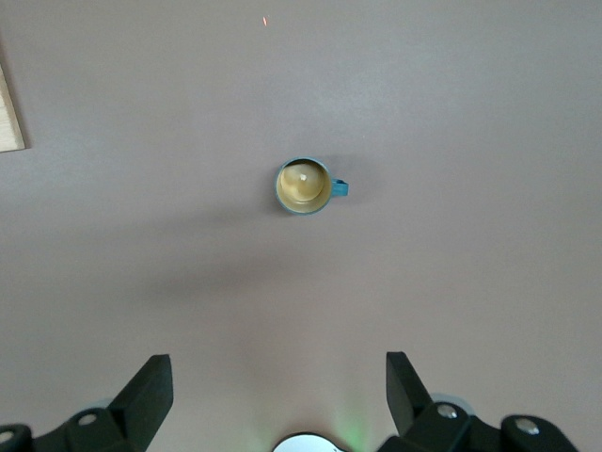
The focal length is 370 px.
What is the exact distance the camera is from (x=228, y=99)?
22.46 inches

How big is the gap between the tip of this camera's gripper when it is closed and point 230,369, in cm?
56.6

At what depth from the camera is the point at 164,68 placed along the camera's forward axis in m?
0.561

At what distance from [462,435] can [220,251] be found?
1.845ft

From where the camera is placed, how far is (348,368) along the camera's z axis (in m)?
0.676

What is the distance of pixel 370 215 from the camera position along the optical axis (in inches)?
24.04

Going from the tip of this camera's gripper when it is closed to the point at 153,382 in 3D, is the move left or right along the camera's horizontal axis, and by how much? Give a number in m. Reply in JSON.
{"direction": "left", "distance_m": 0.044}

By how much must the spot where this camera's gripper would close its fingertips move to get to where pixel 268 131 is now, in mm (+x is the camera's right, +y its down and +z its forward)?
(-45, -213, 417)

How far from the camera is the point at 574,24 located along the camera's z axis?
544 mm

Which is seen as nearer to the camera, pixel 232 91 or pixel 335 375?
pixel 232 91

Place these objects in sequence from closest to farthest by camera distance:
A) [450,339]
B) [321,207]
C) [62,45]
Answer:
[321,207] < [62,45] < [450,339]

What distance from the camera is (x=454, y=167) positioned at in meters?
0.592

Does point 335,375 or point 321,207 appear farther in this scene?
point 335,375

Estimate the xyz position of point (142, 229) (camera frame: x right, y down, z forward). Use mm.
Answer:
(-274, 3, 618)

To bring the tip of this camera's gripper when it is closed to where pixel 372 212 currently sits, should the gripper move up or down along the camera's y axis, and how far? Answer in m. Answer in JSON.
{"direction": "up", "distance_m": 0.085}

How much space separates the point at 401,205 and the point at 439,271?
0.452 ft

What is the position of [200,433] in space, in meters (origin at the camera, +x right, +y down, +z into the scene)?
(-0.201, 0.405, 0.709)

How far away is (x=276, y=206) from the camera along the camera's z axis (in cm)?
60.9

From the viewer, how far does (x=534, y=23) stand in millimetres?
544

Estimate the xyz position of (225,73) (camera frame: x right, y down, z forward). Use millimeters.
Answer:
(-121, -238, 562)

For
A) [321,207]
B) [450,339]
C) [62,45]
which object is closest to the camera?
[321,207]

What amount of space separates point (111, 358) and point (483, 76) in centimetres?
80.5

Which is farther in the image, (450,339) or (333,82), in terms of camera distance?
(450,339)

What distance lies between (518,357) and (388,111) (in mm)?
509

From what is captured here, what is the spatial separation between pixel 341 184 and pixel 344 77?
0.175m

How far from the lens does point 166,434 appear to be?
710mm

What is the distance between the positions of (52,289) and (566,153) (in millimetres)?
909
